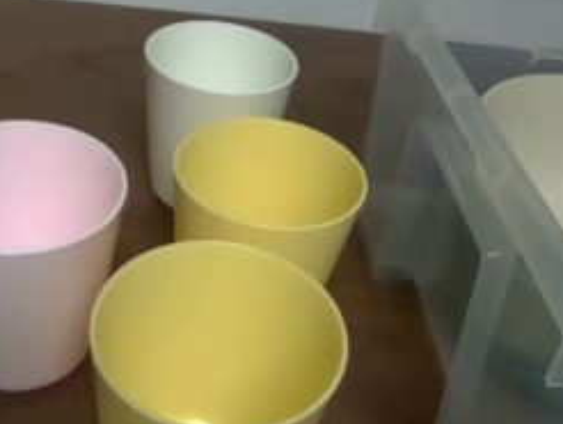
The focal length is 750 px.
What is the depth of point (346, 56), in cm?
57.9
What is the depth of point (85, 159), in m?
0.29
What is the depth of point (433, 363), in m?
0.33
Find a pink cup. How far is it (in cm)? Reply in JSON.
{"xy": [12, 191], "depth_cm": 29.5}
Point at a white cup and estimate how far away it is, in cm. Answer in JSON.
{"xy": [220, 67], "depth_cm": 39.0}
